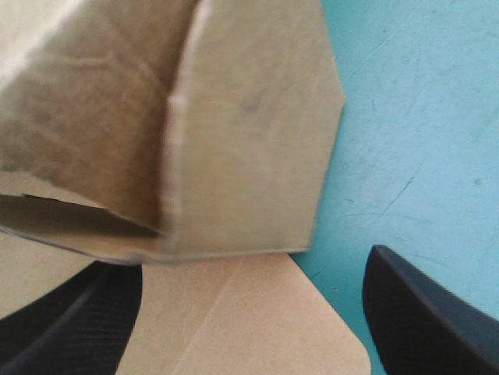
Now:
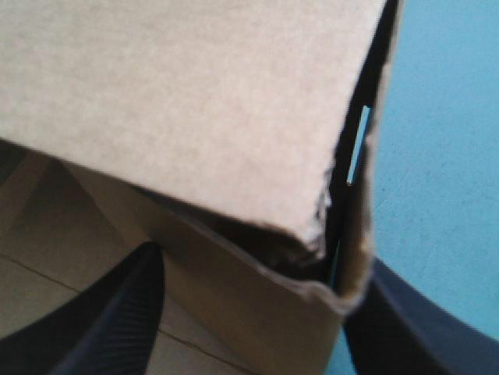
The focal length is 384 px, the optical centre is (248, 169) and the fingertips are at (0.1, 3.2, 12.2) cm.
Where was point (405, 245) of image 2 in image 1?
[398, 85]
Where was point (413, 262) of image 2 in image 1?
[402, 101]
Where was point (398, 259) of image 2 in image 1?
[387, 99]
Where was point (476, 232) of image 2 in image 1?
[474, 71]
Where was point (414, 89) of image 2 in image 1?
out of view
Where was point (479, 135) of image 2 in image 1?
out of view
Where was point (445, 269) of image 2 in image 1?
[434, 106]
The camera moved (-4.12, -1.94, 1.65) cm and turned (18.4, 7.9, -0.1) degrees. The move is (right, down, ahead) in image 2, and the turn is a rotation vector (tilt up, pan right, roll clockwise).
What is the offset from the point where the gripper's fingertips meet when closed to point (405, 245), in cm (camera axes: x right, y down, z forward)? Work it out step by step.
In image 1: (398, 85)
Lens distortion: small
Corrected for the turn = (398, 85) rotated by (-18.4, -7.9, 0.1) degrees = (337, 211)
Disparity in x = 337 - 405 = -68 px
Pixels from centre = 337 - 248 = 89 px
Depth = (focal length · move right - pixels from centre · move ahead) / disparity = (384 · (-4.12) - 89 · 1.65) / (-68) = (-1582.08 - 146.85) / (-68) = -1728.93 / (-68) = 25.4 cm
Right of the camera = (x - centre x) · depth / focal length = (405 - 248) · 25.4 / 384 = 10.4 cm
Down from the camera = (y - centre y) · depth / focal length = (245 - 169) · 25.4 / 384 = 5.0 cm
Offset = (right, down, depth) - fingertips = (10.4, 5.0, 25.4) - (0.1, 3.2, 12.2) = (10.3, 1.8, 13.2) cm
Between the fingers? no
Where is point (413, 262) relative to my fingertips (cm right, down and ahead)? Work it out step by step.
In image 1: (402, 101)
Lens distortion: small
Corrected for the turn = (402, 101) rotated by (-18.4, -7.9, 0.1) degrees = (343, 226)
Disparity in x = 343 - 413 = -70 px
Pixels from centre = 343 - 248 = 95 px
Depth = (focal length · move right - pixels from centre · move ahead) / disparity = (384 · (-4.12) - 95 · 1.65) / (-70) = (-1582.08 - 156.75) / (-70) = -1738.83 / (-70) = 24.8 cm
Right of the camera = (x - centre x) · depth / focal length = (413 - 248) · 24.8 / 384 = 10.7 cm
Down from the camera = (y - centre y) · depth / focal length = (262 - 169) · 24.8 / 384 = 6.0 cm
Offset = (right, down, depth) - fingertips = (10.7, 6.0, 24.8) - (0.1, 3.2, 12.2) = (10.6, 2.8, 12.6) cm
Between the fingers? no
